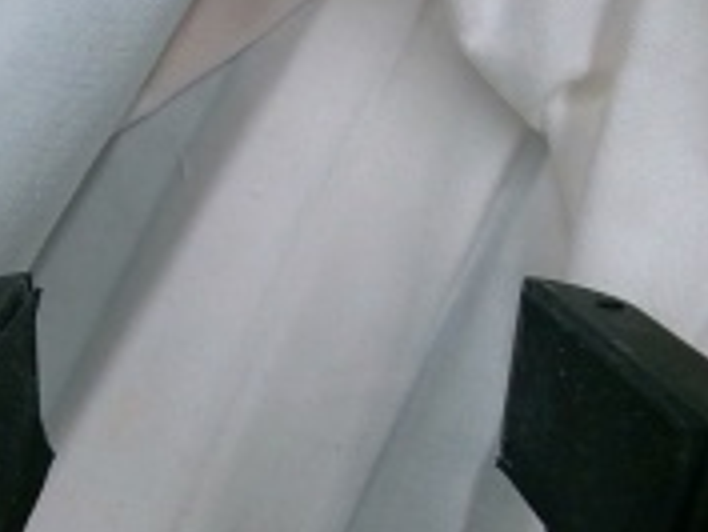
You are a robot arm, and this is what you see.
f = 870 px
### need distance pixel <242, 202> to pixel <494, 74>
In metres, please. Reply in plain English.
They're about 0.059m apart.

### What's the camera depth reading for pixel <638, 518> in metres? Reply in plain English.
0.086m from the camera.

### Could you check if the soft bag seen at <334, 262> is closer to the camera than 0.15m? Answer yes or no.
No

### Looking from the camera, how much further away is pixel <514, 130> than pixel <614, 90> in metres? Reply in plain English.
Roughly 0.033m farther from the camera.

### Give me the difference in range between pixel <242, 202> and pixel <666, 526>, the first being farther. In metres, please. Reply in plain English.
That's about 0.115m.

